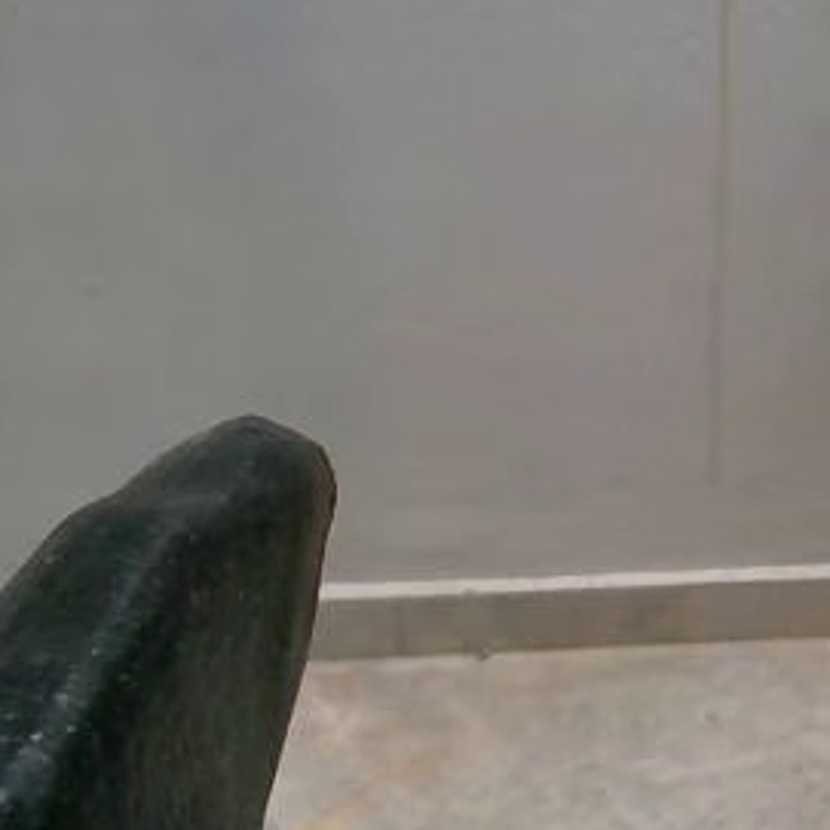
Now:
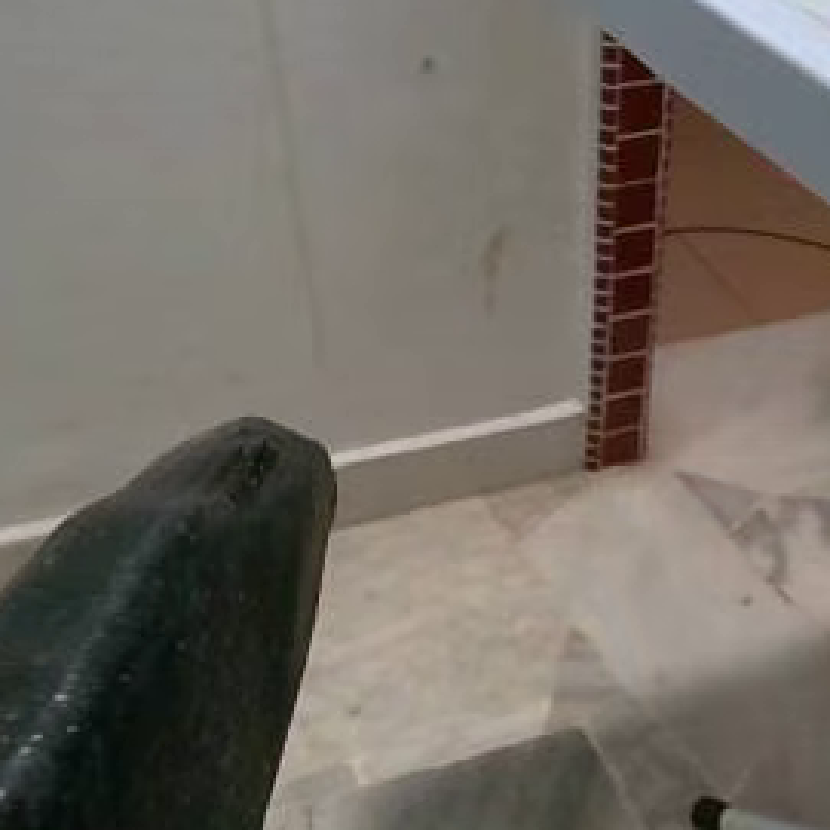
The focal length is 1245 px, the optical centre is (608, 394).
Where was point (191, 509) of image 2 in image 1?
on the gripper
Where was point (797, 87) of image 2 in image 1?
out of view
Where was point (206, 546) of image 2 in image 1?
on the gripper
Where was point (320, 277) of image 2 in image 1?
[726, 396]
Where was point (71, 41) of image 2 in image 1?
[544, 147]
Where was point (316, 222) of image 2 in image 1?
[734, 343]
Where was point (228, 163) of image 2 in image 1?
[662, 276]
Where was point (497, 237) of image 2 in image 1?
out of view
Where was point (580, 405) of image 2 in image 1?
out of view
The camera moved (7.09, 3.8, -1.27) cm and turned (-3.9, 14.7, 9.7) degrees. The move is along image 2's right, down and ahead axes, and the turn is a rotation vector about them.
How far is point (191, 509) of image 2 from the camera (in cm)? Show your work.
Match in image 1: it moves with the camera, so can't triangulate
Depth ≈ 7.8 cm
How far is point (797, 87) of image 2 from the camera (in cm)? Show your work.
Match in image 1: out of view, so can't triangulate
Depth ≈ 42.0 cm
